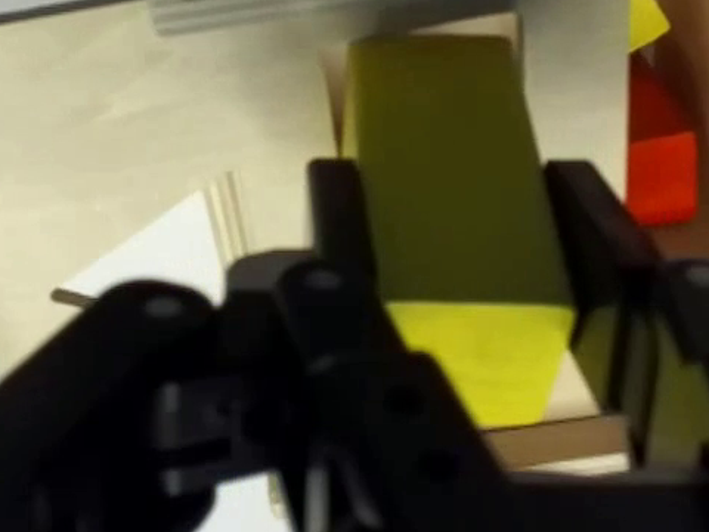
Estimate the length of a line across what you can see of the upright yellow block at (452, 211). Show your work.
Physical size: about 6.4 cm
Endpoints: (414, 34), (500, 430)
Size in the image = sqrt((500 - 414)^2 + (430 - 34)^2) = 405 px
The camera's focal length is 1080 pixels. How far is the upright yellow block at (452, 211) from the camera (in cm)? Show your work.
Distance = focal length * physical size / size in the image = 1080 * 6.4 / 405 = 17.1 cm
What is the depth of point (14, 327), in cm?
21.9
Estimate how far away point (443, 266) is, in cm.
14.6
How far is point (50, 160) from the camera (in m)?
0.200
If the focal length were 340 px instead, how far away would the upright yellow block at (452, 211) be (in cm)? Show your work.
Distance = focal length * physical size / size in the image = 340 * 6.4 / 405 = 5.4 cm
